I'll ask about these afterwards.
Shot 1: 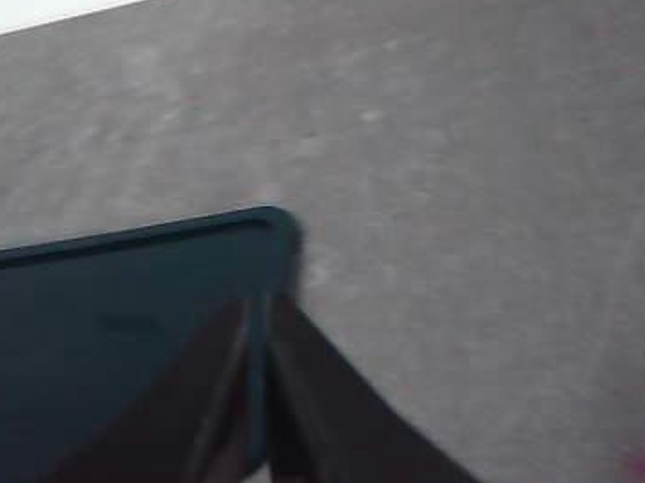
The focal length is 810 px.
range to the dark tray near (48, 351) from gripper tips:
32.8cm
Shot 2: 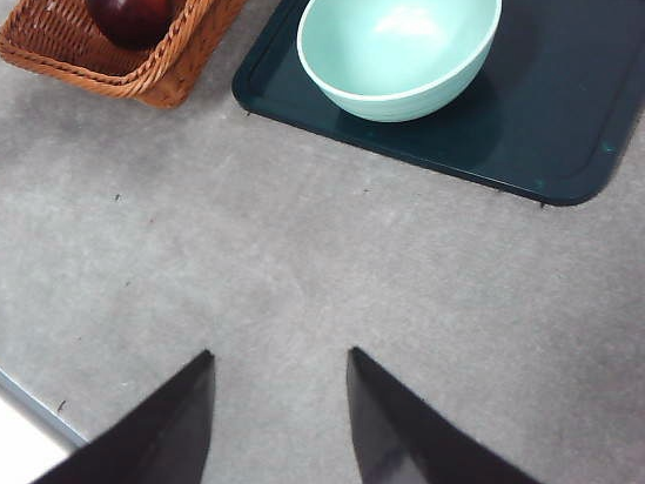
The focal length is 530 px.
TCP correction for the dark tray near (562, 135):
Right by 16.6cm / up by 1.6cm
